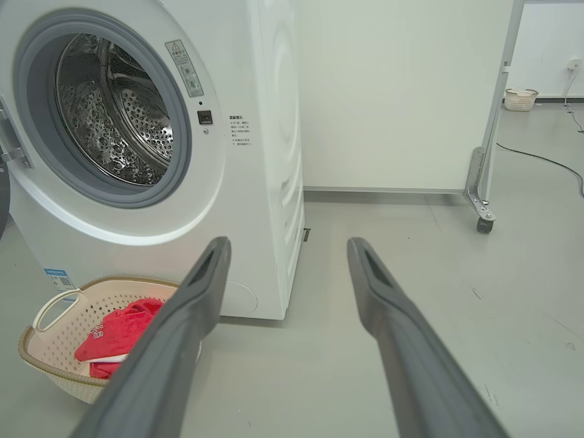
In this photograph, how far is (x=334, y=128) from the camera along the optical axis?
1064 millimetres

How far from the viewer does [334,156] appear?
1114mm

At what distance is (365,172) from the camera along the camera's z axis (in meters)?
1.125

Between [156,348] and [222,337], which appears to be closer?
[156,348]

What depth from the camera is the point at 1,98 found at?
1.664 ft

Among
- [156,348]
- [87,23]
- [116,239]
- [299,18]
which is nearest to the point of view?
[156,348]

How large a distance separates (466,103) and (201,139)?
0.873 metres

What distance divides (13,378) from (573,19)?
4005 mm

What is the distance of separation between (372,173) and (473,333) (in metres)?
0.646

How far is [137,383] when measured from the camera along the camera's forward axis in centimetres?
5.5

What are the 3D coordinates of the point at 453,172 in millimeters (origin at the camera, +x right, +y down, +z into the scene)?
(562, -165, 1082)

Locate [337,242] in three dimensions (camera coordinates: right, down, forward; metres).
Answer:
(0.146, 0.075, 0.991)

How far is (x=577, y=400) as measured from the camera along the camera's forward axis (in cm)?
50.3

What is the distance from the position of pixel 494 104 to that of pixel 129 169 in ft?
3.495

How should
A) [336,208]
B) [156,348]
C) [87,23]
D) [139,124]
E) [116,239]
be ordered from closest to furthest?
[156,348] < [87,23] < [116,239] < [139,124] < [336,208]

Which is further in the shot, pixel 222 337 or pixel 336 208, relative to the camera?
pixel 336 208

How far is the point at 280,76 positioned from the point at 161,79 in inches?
9.05

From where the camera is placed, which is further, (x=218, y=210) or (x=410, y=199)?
(x=410, y=199)

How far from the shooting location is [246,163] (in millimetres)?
490

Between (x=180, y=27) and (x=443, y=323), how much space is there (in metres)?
0.757

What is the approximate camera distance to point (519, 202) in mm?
1166

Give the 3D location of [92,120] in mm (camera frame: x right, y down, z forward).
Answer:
(-430, -214, 619)

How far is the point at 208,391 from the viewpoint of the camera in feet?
1.796
